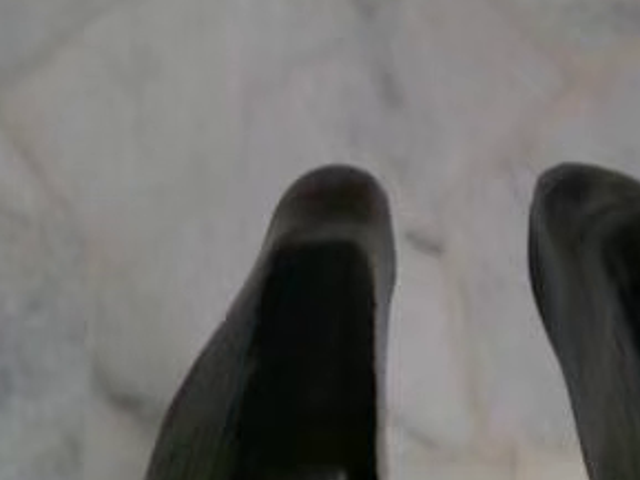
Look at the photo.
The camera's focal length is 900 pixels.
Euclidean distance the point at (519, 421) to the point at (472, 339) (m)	0.07
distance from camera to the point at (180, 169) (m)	0.75
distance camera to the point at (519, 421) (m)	0.68
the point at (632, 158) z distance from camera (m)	0.70
